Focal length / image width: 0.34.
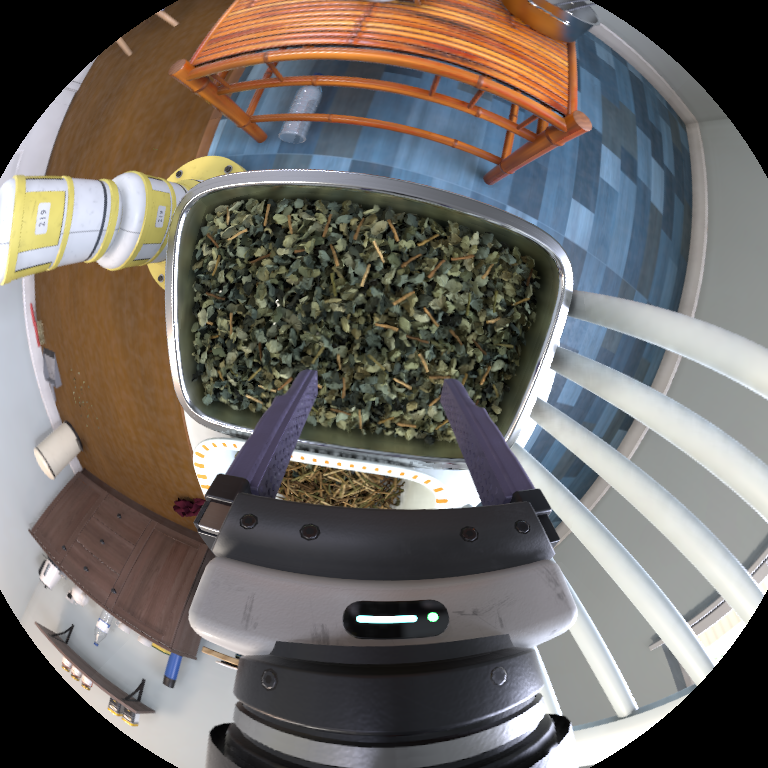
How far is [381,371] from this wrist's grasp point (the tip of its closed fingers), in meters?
0.049

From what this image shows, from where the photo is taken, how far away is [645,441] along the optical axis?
779mm

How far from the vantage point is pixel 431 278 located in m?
0.182

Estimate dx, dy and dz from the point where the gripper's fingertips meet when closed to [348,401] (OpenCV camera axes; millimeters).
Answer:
(-30, 15, 67)

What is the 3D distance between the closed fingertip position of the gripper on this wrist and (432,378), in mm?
58

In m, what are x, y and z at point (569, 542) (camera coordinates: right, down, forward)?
(1.071, 0.915, 1.052)

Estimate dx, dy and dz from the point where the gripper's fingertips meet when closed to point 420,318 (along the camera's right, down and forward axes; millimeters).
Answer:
(30, -50, 22)

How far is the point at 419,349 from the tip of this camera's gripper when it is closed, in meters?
0.056

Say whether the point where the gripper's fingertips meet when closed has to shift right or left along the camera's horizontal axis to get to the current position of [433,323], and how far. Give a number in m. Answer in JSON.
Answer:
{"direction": "right", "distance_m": 0.040}

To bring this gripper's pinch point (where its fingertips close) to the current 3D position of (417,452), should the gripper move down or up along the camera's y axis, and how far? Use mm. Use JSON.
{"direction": "down", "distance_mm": 61}

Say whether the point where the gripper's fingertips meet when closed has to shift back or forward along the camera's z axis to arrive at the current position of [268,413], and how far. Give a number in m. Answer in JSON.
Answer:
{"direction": "back", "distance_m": 0.057}

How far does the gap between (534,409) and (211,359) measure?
0.311 meters

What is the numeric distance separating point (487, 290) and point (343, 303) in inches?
4.37

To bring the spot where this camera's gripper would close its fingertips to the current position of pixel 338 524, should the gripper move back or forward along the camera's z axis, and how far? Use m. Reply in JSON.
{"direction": "back", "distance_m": 0.114}

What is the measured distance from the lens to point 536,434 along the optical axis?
856mm

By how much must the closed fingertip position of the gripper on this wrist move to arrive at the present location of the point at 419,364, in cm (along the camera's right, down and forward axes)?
(3.2, -1.8, 5.0)

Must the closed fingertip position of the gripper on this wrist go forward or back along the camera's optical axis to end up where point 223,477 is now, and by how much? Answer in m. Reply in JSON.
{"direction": "back", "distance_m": 0.099}

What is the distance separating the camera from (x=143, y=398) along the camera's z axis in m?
0.756

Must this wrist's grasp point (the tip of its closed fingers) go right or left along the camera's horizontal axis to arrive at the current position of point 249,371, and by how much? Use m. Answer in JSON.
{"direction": "left", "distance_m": 0.114}

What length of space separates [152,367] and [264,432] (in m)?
1.011
